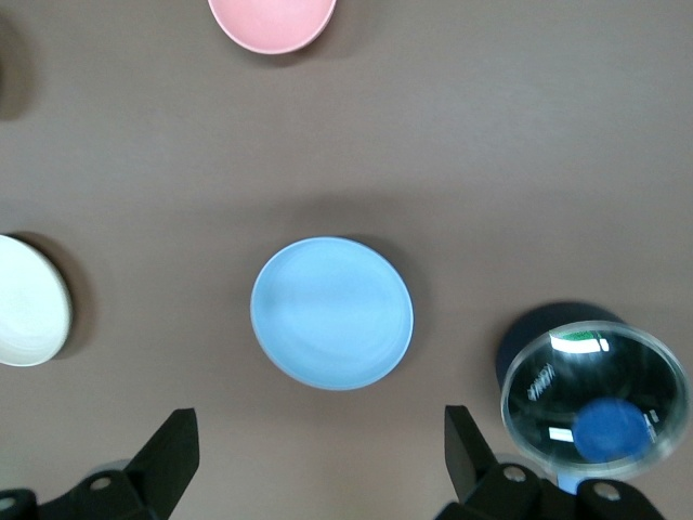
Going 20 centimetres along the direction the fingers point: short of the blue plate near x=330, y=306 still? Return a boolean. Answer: True
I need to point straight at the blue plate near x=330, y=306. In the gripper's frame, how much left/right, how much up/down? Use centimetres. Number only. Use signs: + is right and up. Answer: -0.8, -3.5
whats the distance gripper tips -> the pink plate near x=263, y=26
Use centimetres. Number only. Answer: 42.0
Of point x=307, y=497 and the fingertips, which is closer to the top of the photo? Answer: The fingertips
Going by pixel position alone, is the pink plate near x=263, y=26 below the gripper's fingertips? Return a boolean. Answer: False
